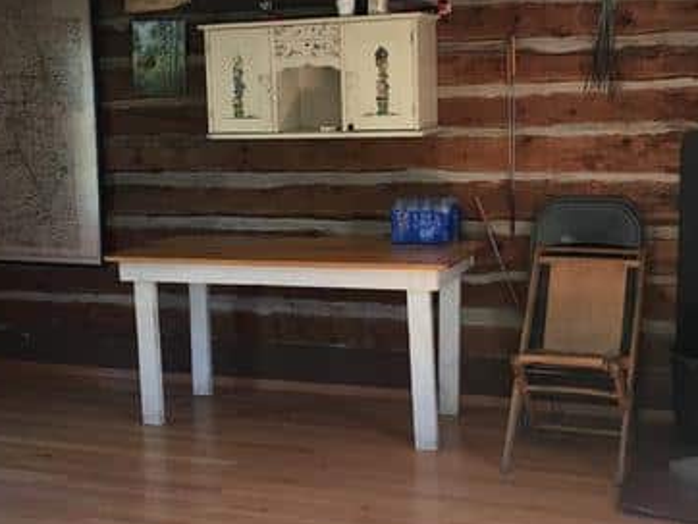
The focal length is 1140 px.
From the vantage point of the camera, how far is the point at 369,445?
517cm

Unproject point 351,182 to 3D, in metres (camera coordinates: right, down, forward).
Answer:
(0.01, -0.42, 5.88)

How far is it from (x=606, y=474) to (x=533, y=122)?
1727mm

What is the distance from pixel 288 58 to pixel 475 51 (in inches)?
36.2

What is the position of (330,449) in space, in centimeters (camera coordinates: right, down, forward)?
(-8, 84, 513)

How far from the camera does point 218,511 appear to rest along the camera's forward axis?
4.42 meters

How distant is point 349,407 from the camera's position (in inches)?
227

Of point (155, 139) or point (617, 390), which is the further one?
point (155, 139)

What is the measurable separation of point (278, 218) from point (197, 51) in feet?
3.29

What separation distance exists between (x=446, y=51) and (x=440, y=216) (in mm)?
839

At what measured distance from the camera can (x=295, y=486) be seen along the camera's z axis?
184 inches

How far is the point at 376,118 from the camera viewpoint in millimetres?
5326

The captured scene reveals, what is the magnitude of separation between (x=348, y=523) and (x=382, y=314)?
71.3 inches

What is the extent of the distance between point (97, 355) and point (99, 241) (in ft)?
2.23

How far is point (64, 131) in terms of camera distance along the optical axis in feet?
20.5

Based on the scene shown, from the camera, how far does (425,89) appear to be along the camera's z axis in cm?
537

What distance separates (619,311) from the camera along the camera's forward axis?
5.10 m

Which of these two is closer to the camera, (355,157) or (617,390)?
(617,390)

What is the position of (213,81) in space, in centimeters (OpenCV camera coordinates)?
(-68, -90, 561)

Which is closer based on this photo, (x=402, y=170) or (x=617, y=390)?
(x=617, y=390)

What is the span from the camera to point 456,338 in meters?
5.56
